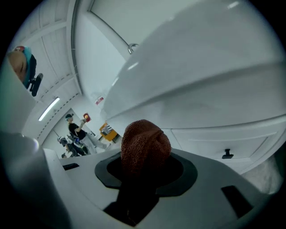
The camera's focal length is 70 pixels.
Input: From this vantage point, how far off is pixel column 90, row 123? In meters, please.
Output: 3.071 m.
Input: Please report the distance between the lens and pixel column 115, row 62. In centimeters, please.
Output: 63.1 cm.
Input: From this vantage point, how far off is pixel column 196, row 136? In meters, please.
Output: 0.111 m.
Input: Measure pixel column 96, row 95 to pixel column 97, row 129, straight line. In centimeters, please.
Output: 288.3 cm.
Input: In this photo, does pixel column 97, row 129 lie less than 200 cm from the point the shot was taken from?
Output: No.
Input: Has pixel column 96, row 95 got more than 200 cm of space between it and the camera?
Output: No.
